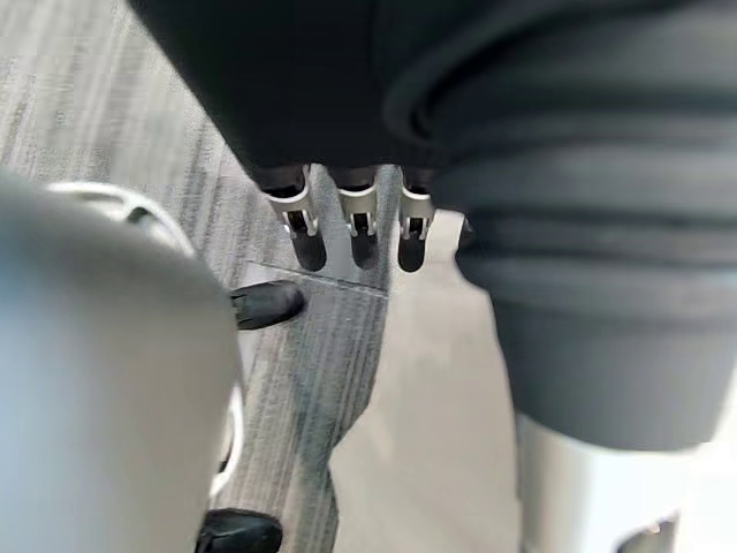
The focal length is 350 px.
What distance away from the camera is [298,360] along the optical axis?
58.5cm

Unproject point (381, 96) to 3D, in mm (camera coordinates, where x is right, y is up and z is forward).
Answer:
(1, 34, 62)

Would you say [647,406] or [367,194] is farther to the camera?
[367,194]

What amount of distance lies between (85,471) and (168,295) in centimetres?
7.3

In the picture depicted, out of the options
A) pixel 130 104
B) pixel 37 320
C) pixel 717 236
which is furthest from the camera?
pixel 130 104

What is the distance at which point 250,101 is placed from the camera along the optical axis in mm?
70

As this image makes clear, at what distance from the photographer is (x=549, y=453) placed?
0.067 meters

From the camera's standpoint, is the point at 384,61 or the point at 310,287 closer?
the point at 384,61

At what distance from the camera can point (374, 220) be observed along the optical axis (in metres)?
0.180

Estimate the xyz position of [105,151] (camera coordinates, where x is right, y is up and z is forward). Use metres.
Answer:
(-0.419, 0.208, 0.533)

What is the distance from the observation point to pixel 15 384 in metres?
0.107

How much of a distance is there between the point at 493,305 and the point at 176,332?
5.82 inches

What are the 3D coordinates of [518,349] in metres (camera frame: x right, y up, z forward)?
(0.027, -0.012, 0.066)

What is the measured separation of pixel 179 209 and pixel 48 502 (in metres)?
0.522

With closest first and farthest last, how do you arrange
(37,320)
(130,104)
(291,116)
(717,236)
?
(717,236) → (291,116) → (37,320) → (130,104)

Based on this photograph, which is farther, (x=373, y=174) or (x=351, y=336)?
(x=351, y=336)

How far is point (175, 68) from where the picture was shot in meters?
0.065

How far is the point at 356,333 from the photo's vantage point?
0.601 meters

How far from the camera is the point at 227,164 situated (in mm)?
559

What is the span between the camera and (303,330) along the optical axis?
0.585 m

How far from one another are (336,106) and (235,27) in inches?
0.81

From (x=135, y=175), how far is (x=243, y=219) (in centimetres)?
17.1

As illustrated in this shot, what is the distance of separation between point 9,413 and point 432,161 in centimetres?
14.4
